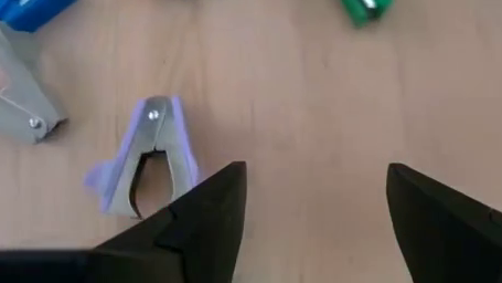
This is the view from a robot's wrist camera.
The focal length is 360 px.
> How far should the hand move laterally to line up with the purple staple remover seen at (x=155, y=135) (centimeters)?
7.0 cm to the left.
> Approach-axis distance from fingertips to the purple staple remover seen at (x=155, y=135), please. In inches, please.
2.0 in.
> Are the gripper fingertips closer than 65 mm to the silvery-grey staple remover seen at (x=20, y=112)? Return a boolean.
False
